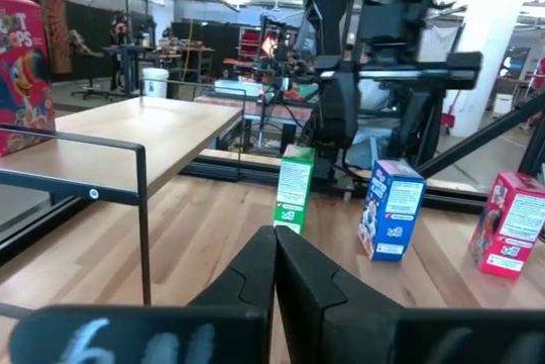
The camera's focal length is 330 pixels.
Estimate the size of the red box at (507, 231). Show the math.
True span ≈ 13.7 cm
Edge pixels: (490, 273), (531, 177)
Span in the image = √((531 − 490)² + (273 − 177)²) = 104 px
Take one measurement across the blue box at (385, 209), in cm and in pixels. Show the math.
True span ≈ 7.4 cm
Edge pixels: (364, 204), (416, 218)
Span in the image = √((416 − 364)² + (218 − 204)²) = 54 px
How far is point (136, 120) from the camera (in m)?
0.433
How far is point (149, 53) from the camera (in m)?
4.278
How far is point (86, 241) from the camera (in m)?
0.425
